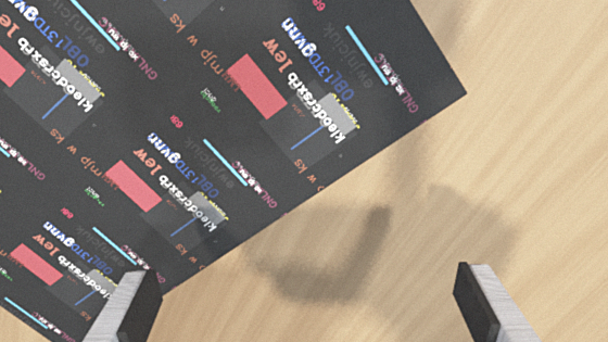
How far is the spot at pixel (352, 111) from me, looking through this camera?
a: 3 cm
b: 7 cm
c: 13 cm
c
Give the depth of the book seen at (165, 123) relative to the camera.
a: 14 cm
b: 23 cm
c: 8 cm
a
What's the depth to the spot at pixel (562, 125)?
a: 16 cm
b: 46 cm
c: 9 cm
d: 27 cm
a
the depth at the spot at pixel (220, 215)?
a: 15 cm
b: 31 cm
a
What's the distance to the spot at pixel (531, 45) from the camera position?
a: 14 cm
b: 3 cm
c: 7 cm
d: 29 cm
a
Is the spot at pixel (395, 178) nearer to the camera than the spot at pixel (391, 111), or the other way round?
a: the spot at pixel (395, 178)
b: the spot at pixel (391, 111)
b
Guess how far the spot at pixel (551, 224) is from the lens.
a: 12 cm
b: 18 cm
b
